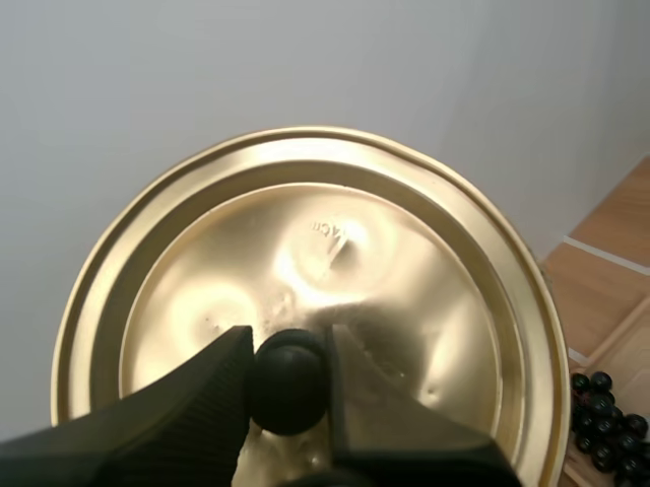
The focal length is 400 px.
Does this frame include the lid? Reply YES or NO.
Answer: YES
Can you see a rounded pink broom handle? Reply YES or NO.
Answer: NO
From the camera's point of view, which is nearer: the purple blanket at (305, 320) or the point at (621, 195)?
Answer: no purple blanket visible
